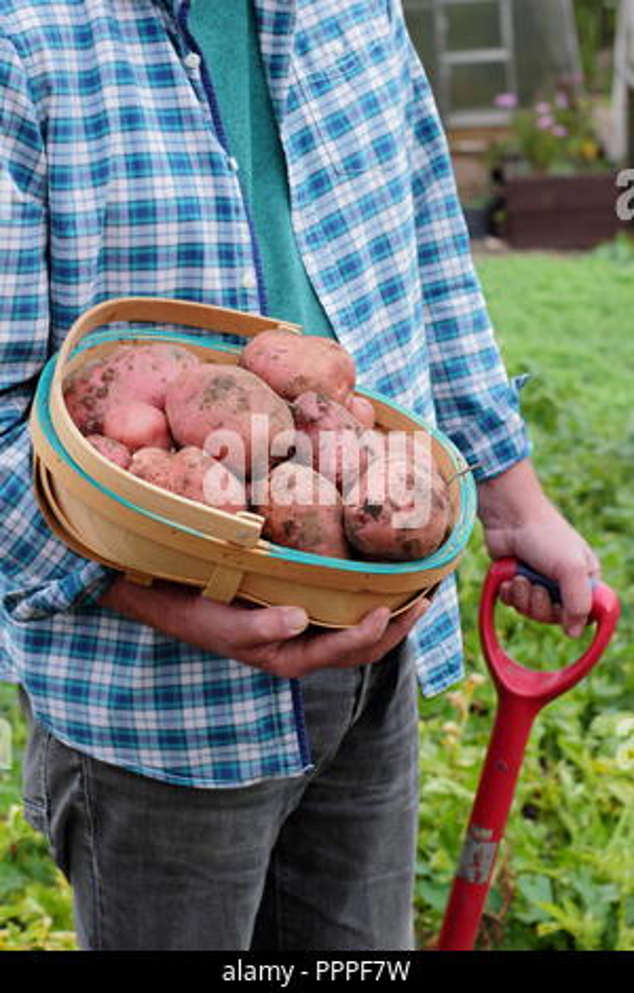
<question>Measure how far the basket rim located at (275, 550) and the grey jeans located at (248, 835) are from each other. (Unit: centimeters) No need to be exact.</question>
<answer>38 centimeters</answer>
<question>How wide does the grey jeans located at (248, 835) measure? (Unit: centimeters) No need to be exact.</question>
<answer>32 centimeters</answer>
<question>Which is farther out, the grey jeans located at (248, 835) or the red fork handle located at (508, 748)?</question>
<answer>the red fork handle</answer>
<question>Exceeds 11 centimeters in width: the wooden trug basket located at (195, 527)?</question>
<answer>yes</answer>
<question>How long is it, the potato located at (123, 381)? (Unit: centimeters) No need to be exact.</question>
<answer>11 centimeters</answer>
